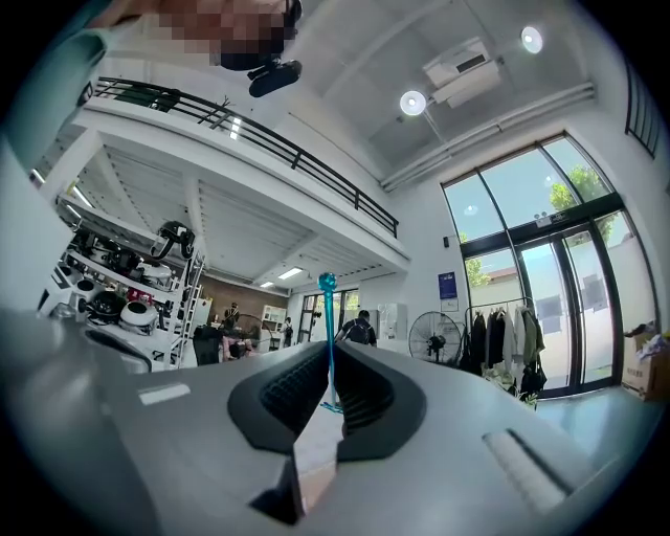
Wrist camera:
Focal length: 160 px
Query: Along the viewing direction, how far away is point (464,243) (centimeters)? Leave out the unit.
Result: 245.0
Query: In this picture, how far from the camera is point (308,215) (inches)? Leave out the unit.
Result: 69.7
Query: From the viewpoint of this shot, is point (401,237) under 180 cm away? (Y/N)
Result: N
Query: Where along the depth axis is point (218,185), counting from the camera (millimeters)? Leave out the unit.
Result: 1327
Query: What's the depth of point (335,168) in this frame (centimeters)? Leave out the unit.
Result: 288.6
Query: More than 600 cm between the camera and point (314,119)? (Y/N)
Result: N
